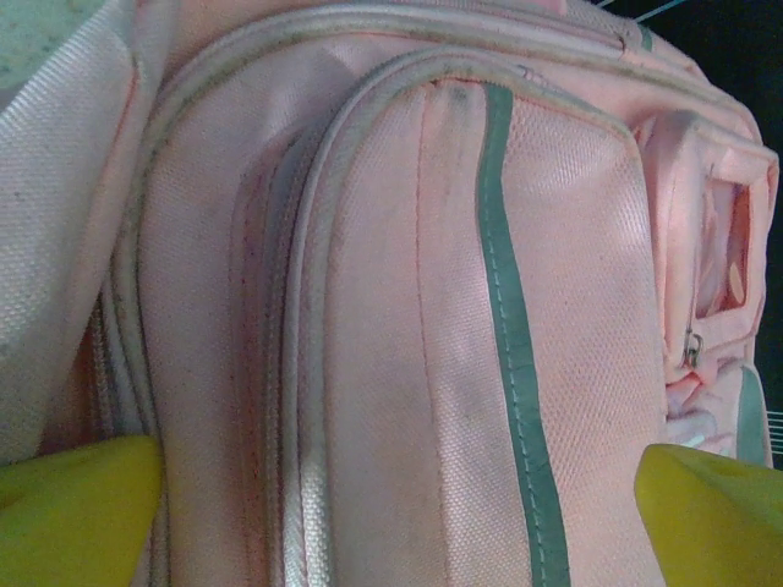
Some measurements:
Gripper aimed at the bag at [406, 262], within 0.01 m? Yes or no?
No

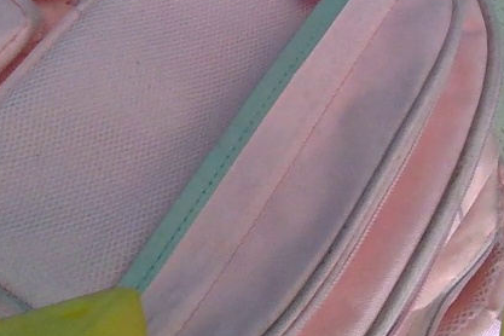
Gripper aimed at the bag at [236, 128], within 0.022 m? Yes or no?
No

